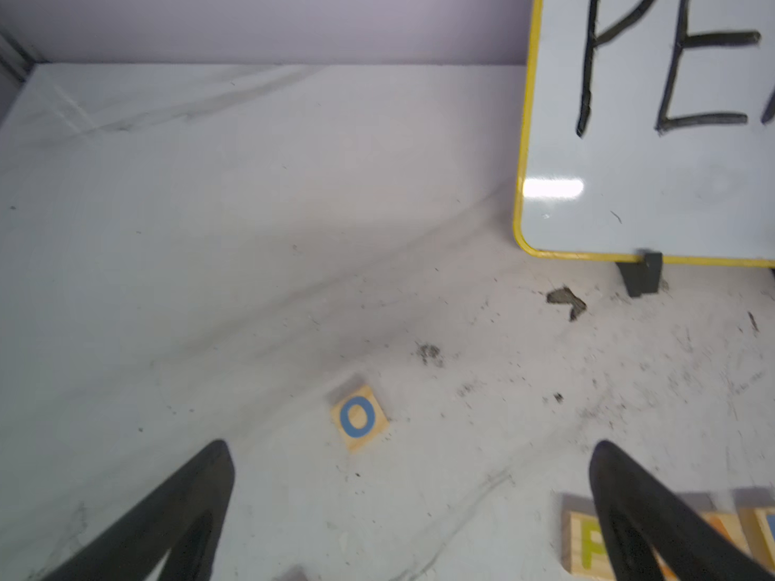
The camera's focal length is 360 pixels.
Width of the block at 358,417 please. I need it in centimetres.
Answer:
3.0 centimeters
